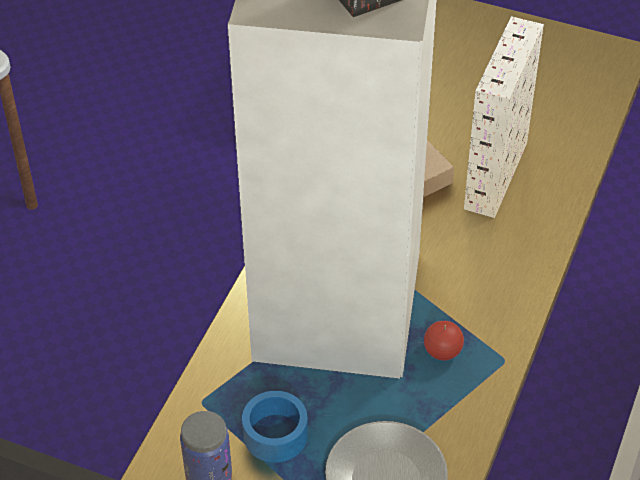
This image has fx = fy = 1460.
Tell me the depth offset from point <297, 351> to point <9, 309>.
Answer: Something like 3.4 feet.
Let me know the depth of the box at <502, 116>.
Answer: Approximately 7.7 feet.
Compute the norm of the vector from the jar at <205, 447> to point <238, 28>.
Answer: The distance is about 2.0 feet.
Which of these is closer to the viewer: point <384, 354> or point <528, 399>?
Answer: It's point <384, 354>.
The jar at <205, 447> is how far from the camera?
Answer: Depth: 6.8 feet.
